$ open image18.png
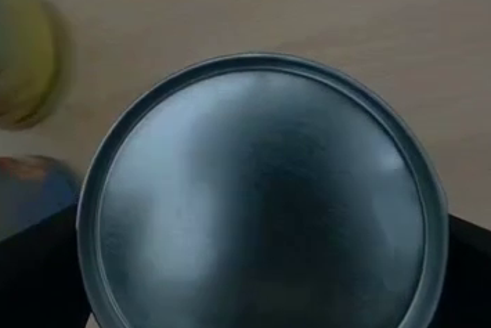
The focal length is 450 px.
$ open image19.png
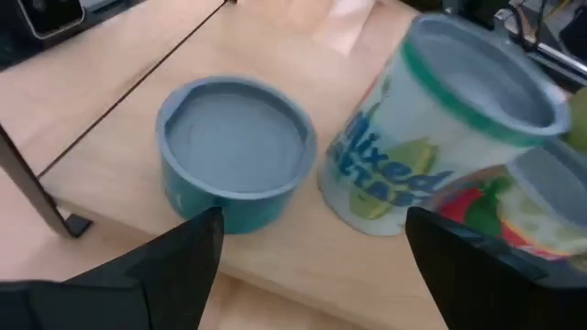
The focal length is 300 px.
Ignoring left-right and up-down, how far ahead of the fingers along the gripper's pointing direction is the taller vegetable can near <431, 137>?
roughly 0.006 m

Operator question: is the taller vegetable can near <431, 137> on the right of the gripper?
yes

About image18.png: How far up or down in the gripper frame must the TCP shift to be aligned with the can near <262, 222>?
0.013 m up

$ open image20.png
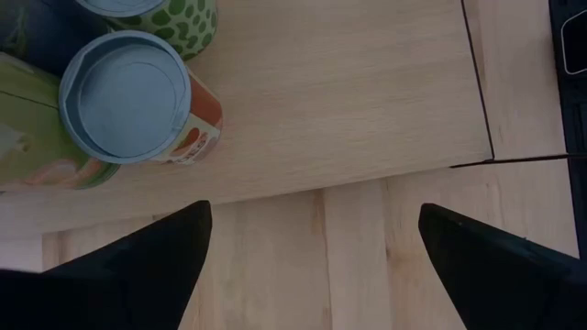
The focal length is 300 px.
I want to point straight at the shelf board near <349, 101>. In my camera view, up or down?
up

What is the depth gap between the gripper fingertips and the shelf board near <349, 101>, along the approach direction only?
roughly 0.105 m

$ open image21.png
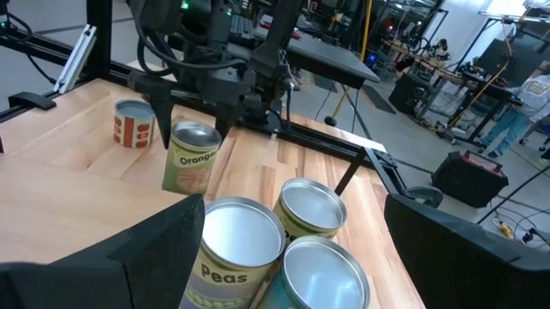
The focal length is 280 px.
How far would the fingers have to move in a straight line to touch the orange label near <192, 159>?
roughly 0.261 m

